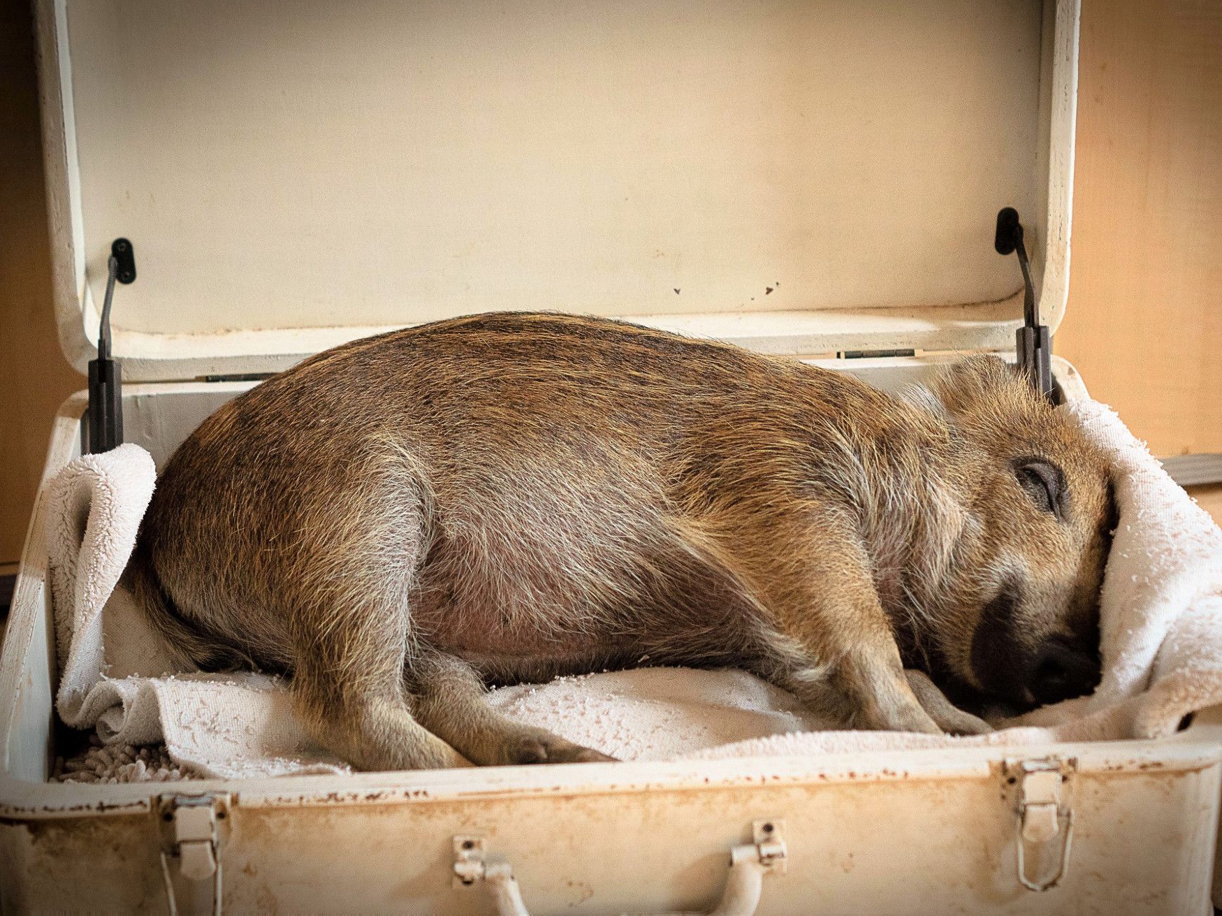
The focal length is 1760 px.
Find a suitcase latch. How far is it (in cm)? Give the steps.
Position in the image: (1042, 818)
Opposite edges: (1040, 758), (1044, 889)
Size in the image = sqrt((1044 - 1040)^2 + (889 - 758)^2) = 131 px
Real size ≈ 6.0 cm
Depth = focal length * real size / size in the image = 1760 * 6.0 / 131 = 80.6 cm
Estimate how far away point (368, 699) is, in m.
0.958
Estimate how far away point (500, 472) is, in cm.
103.2
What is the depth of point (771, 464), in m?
1.035
